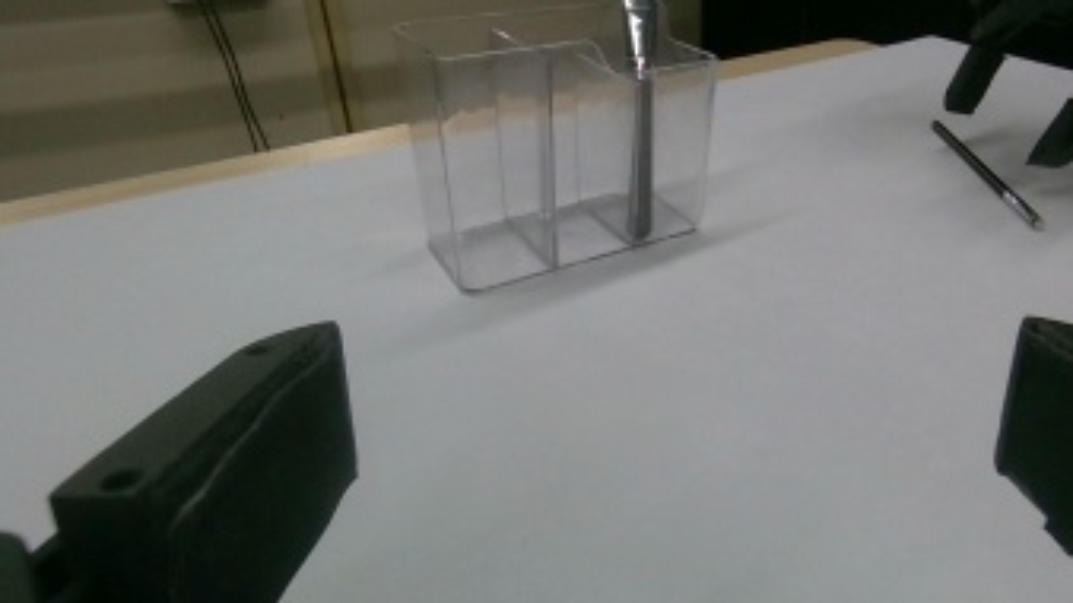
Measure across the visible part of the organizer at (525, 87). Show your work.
Real size: about 11.5 cm
Edge pixels: (550, 11), (587, 259)
Size in the image = sqrt((587 - 550)^2 + (259 - 11)^2) = 251 px
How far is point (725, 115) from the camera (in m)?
0.486
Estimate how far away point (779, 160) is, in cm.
42.3
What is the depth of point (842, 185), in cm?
39.5
